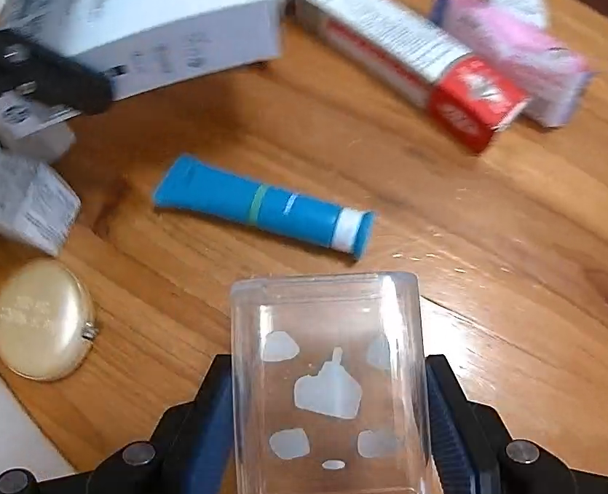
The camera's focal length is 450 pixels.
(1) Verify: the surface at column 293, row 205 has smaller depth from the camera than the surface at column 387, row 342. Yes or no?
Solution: no
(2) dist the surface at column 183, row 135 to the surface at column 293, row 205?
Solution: roughly 0.080 m
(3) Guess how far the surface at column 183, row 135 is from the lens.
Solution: roughly 0.224 m
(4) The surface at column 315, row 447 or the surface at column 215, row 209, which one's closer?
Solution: the surface at column 315, row 447
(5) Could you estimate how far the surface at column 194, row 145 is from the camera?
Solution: roughly 0.222 m
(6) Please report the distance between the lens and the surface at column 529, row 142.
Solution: roughly 0.212 m
